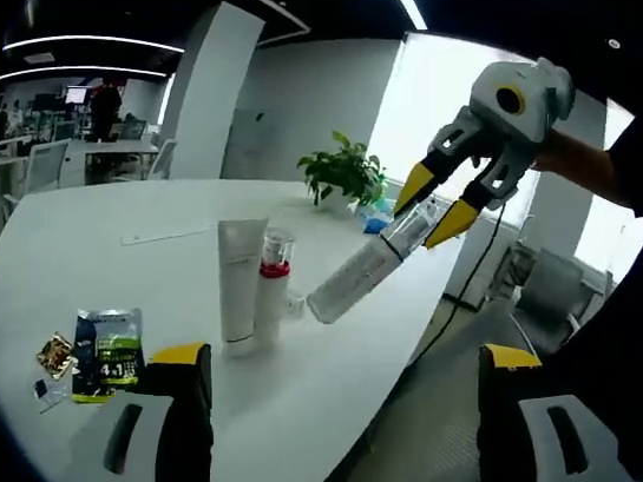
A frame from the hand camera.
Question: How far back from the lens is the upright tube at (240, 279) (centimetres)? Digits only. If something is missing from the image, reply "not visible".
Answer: 25.6

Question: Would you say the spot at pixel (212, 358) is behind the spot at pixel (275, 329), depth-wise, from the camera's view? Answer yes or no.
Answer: No.

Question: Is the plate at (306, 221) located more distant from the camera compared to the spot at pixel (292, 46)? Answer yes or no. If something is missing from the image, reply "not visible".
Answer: not visible

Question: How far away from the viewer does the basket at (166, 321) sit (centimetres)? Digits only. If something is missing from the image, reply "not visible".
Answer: not visible

